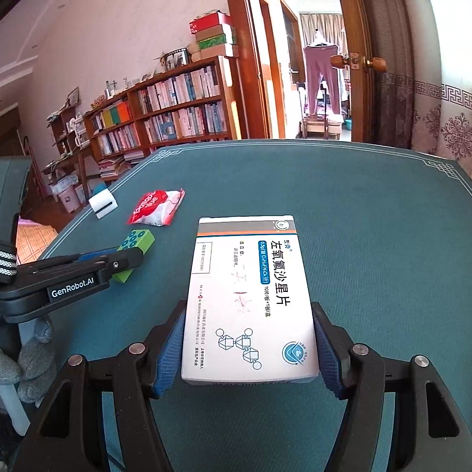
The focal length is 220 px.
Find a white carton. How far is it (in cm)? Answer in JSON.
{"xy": [248, 321], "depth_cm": 10.3}
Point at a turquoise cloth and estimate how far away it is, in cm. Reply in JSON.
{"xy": [411, 263], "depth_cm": 17.2}
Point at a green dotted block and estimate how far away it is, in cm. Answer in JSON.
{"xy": [139, 238], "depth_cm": 20.7}
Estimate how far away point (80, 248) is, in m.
0.275
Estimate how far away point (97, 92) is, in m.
1.466
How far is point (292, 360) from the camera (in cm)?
9.0
